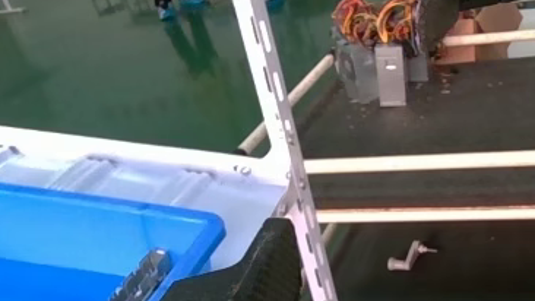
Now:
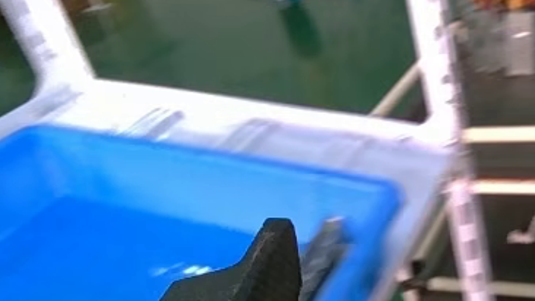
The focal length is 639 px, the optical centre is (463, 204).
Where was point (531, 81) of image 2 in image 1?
[400, 112]
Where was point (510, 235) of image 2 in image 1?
[389, 263]
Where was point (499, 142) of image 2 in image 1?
[367, 172]
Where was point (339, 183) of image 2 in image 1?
[163, 218]
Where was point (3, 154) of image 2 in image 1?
out of view
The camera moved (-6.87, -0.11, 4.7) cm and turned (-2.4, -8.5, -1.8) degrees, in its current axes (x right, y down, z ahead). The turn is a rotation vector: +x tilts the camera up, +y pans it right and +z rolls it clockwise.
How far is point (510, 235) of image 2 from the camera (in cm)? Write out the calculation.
Same point in image 1: (389, 263)
Lens distortion: small
Corrected for the turn = (389, 263) rotated by (2.4, 8.5, 1.8) degrees = (483, 235)
Parallax in x = 483 - 510 = -27 px
Pixels from centre = 483 - 463 = 20 px
Depth = (focal length * move right - pixels from centre * move ahead) / parallax = (639 * (-6.87) - 20 * 4.7) / (-27) = (-4389.93 - 94) / (-27) = -4483.93 / (-27) = 166.1 cm
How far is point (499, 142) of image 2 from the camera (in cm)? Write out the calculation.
Same point in image 1: (367, 172)
Lens distortion: small
Corrected for the turn = (367, 172) rotated by (2.4, 8.5, 1.8) degrees = (464, 144)
Parallax in x = 464 - 499 = -35 px
Pixels from centre = 464 - 463 = 1 px
Depth = (focal length * move right - pixels from centre * move ahead) / parallax = (639 * (-6.87) - 1 * 4.7) / (-35) = (-4389.93 - 4.7) / (-35) = -4394.63 / (-35) = 125.6 cm
